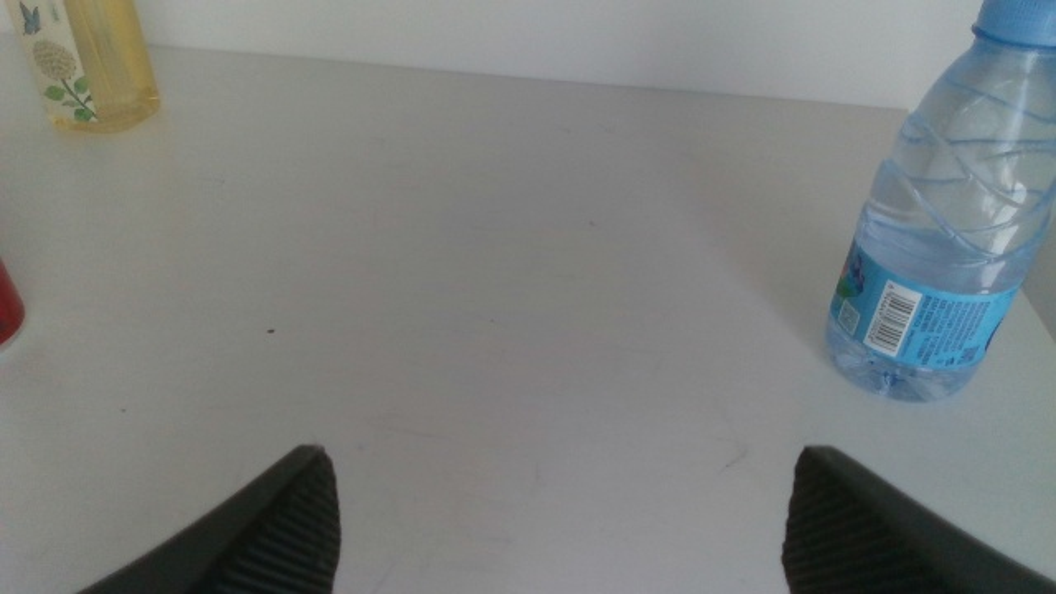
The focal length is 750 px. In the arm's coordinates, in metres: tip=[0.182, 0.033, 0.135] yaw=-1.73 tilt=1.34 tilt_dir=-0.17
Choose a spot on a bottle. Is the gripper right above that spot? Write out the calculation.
Bottle: at (959, 205)
Spot straight below the gripper: below the picture
Offset right in the picture ~ 0.153 m
Offset up in the picture ~ 0.170 m
Picture right, in the arm's axes = (cos(yaw), sin(yaw)) = (cos(-1.73), sin(-1.73)) = (-0.159, -0.987)
Picture up, in the arm's axes = (-sin(yaw), cos(yaw)) = (0.987, -0.159)
Move = offset right * picture right + offset up * picture up = 0.153 * (-0.159, -0.987) + 0.170 * (0.987, -0.159) = (0.143, -0.178) m
Goal = tip + move = (0.182, 0.033) + (0.143, -0.178) = (0.325, -0.145) m
Length of the move = sqrt(0.143**2 + (-0.178)**2) = 0.228 m
Lined up (within 0.02 m)? 0.228 >= 0.02, so no
